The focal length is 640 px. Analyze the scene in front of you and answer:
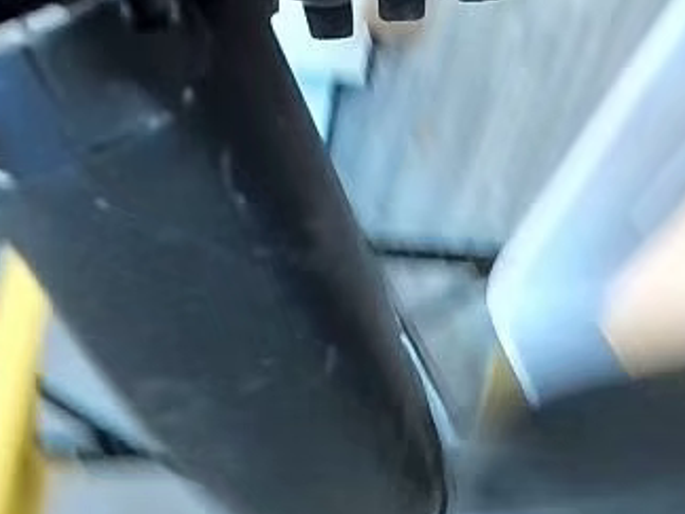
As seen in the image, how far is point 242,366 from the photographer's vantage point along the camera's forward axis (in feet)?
0.325

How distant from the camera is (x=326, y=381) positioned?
0.346 ft

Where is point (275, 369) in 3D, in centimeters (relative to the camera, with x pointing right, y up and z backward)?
(-1.0, -1.7, -10.1)

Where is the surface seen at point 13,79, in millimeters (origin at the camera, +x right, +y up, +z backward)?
(-32, 17, -61)

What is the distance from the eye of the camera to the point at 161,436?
0.107m

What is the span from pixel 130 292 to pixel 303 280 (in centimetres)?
2.3

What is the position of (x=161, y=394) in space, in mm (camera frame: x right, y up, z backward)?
(-28, -21, -100)

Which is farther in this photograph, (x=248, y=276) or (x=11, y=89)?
(x=248, y=276)

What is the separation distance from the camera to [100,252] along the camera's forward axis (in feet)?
0.258

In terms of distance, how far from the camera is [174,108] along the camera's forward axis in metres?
0.067

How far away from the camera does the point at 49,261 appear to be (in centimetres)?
8.0

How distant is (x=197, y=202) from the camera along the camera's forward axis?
0.073m

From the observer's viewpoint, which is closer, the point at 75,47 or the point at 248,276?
the point at 75,47

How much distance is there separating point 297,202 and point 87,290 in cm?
3.0

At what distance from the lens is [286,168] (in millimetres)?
78

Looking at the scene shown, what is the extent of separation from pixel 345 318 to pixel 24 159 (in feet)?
0.163

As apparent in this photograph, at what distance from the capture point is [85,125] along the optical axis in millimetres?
65

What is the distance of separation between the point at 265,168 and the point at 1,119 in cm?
2.8
